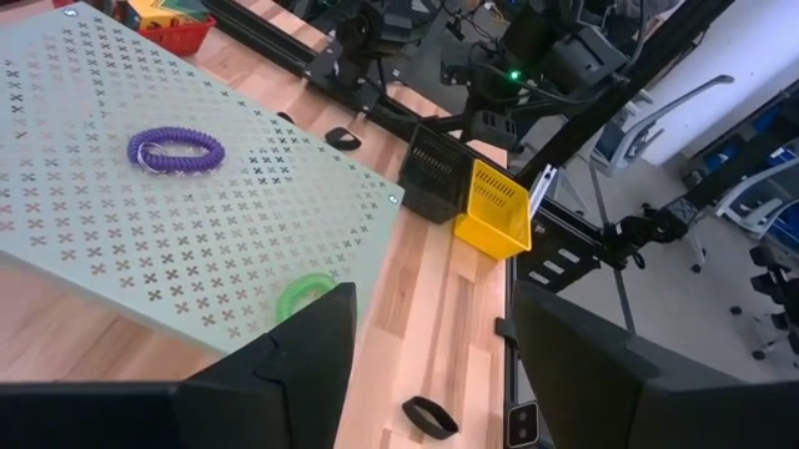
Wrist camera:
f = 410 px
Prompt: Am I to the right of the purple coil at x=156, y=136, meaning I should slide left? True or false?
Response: true

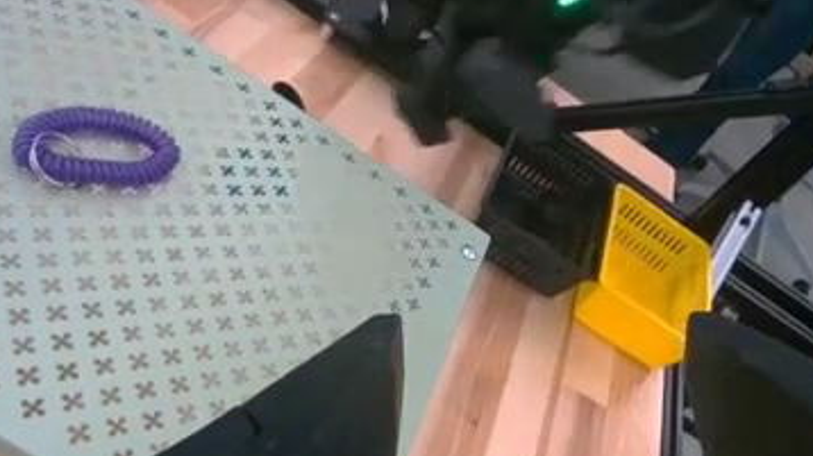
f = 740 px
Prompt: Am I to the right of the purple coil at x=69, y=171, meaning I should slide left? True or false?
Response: true

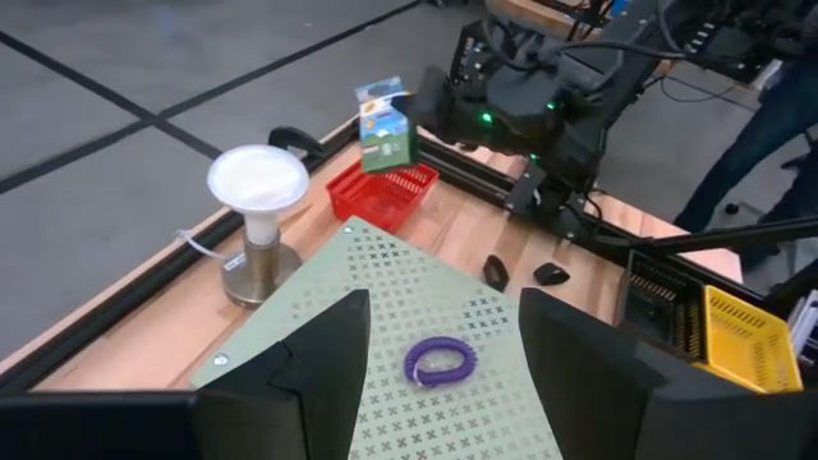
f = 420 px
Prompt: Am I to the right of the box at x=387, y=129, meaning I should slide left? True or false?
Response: true

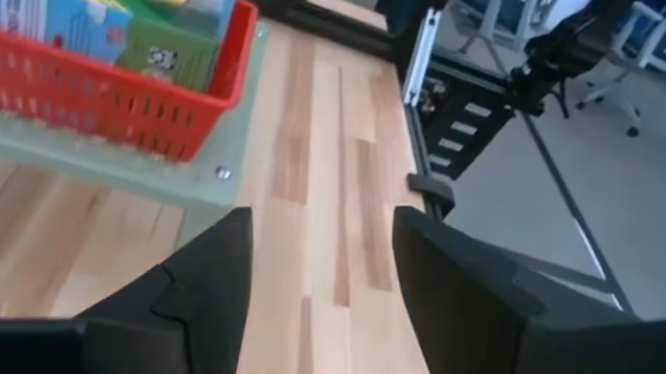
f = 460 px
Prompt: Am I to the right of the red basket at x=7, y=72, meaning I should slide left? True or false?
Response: true

